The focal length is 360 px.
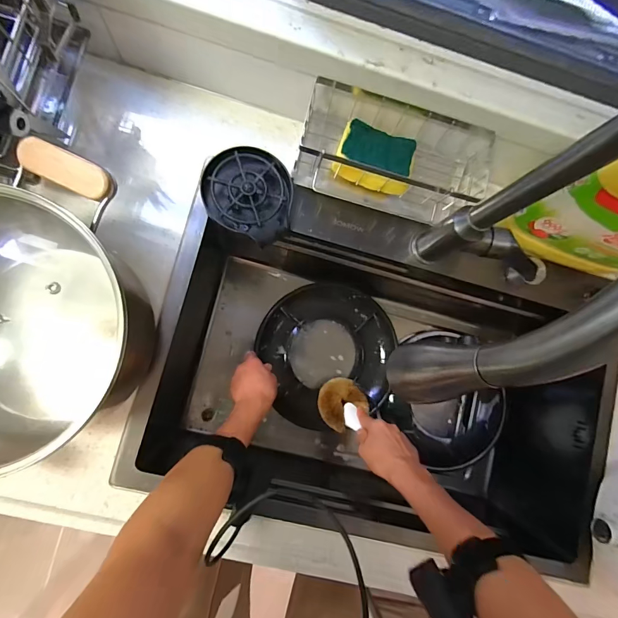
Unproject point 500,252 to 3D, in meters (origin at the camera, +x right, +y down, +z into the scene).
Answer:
(0.247, -0.074, 0.476)

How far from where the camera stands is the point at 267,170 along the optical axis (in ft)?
1.606

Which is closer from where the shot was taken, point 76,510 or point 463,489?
point 76,510

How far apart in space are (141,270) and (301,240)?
222 mm

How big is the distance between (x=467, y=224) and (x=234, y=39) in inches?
14.01

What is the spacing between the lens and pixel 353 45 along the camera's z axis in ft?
1.357

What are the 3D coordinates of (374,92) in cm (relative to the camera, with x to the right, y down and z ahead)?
(7.8, -26.4, 44.6)

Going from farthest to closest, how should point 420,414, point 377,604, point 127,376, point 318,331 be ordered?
point 377,604
point 420,414
point 318,331
point 127,376

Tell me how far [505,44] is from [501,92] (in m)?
0.050

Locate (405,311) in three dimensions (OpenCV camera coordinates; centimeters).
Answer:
(19.5, 0.6, 73.7)

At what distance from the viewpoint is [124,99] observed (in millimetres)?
493

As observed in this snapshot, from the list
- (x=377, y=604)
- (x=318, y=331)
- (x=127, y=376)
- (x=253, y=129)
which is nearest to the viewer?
(x=127, y=376)

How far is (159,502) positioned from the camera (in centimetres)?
30.7

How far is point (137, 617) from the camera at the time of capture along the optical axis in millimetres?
235

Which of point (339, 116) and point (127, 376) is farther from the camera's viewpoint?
point (339, 116)

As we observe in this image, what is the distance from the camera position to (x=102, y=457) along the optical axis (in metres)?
0.443

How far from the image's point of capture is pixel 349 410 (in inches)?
25.07

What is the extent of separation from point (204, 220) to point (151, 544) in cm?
38.3

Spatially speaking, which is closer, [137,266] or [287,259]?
[137,266]

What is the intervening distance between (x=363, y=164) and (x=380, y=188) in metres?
0.038

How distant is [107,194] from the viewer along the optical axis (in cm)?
33.2

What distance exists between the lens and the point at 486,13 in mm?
440

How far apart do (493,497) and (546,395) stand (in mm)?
293
